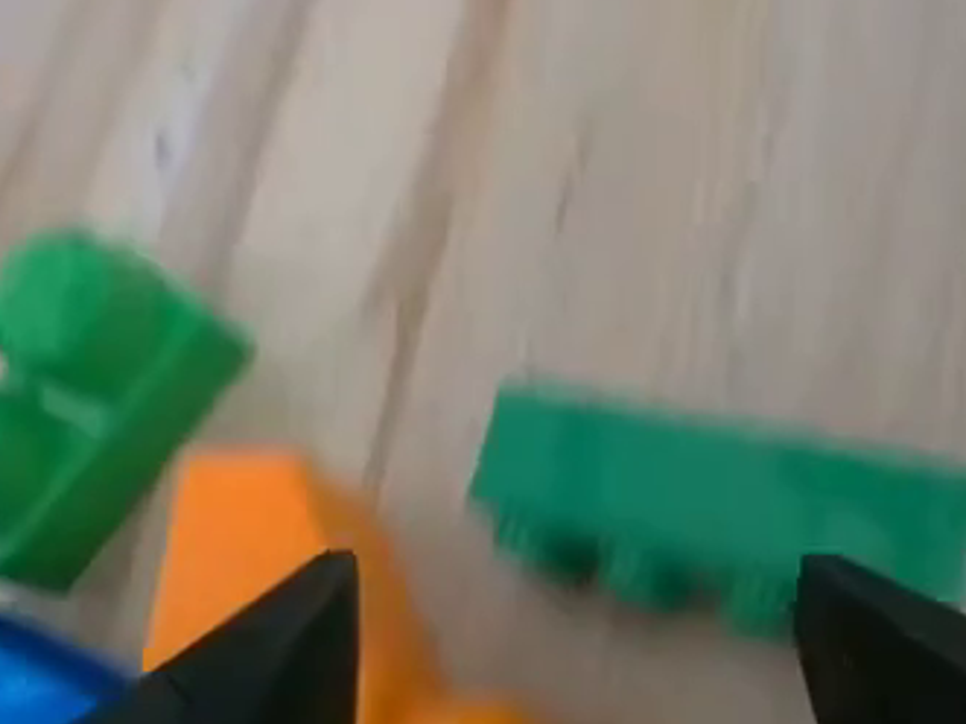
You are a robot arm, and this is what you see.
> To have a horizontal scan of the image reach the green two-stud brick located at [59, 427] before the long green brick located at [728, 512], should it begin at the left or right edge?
left
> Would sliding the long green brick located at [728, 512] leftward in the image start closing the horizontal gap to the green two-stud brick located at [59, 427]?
yes
